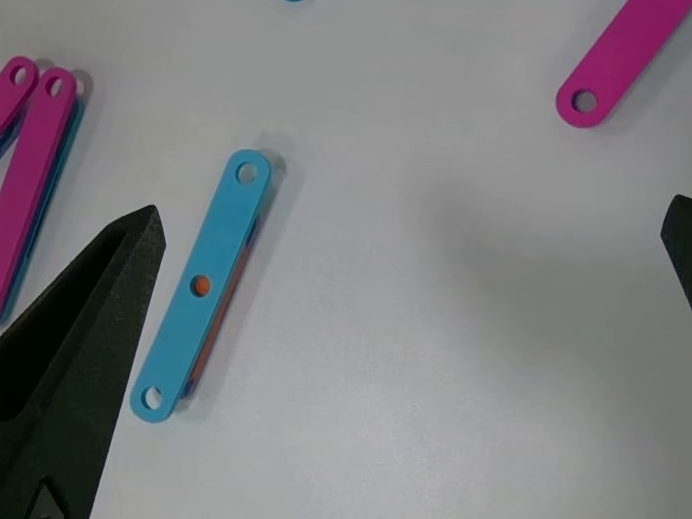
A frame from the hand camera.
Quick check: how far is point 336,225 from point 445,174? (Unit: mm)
Somewhere around 49 mm.
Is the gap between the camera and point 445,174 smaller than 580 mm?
yep
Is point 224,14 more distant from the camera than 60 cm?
nope
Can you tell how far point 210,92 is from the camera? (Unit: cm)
Estimated at 29 cm.
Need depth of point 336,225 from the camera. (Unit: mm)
It's roughly 267 mm from the lens.
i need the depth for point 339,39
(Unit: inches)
11 in.
